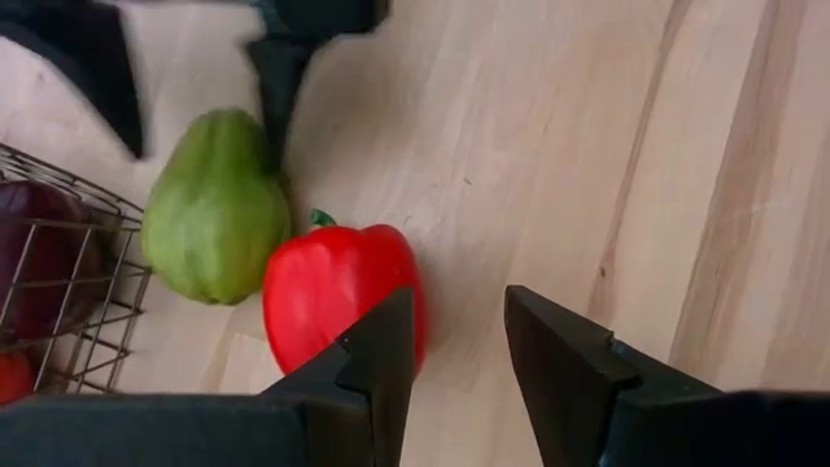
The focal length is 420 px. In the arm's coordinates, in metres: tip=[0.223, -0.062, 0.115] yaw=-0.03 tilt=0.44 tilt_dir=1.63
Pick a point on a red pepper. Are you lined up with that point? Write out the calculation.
Red pepper: at (340, 292)
Where the gripper would land: (447, 292)
Offset right in the picture: about -0.045 m
Offset up in the picture: about 0.003 m
Picture right, in the arm's axes = (cos(yaw), sin(yaw)) = (cos(-0.03), sin(-0.03)) = (1.000, -0.030)
Picture up, in the arm's axes = (-sin(yaw), cos(yaw)) = (0.030, 1.000)
Move = offset right * picture right + offset up * picture up = -0.045 * (1.000, -0.030) + 0.003 * (0.030, 1.000) = (-0.045, 0.004) m
Target = tip + move = (0.223, -0.062) + (-0.045, 0.004) = (0.178, -0.058) m
Length of the move = sqrt((-0.045)^2 + 0.004^2) = 0.045 m
Lined up (within 0.02 m)? 0.045 >= 0.02, so no
